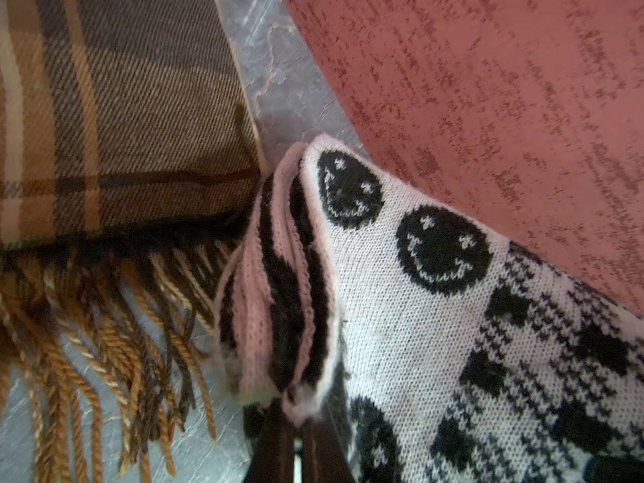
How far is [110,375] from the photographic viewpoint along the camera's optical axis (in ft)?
0.481

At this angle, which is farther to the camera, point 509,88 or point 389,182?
point 509,88

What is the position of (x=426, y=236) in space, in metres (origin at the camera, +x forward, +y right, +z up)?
(0.159, 0.058, 0.003)

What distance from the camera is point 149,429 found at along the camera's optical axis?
15.3 centimetres

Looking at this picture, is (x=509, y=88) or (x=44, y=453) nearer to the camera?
(x=44, y=453)

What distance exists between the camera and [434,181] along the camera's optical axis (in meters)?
0.427

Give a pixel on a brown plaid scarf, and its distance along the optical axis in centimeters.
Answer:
(81, 125), 14.6 centimeters

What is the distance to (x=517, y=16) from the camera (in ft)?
0.981

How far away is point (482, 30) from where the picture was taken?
0.318 m

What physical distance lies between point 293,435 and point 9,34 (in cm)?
23.6

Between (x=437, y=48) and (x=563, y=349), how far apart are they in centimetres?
33.6

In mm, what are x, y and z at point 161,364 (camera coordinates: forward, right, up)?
(162, -102, -73)

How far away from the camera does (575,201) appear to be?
0.348 metres

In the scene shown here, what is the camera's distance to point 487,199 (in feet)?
1.311

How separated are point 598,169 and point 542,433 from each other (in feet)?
1.017

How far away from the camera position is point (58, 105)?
14.1cm

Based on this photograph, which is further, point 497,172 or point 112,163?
point 497,172

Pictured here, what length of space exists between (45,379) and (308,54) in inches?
15.66
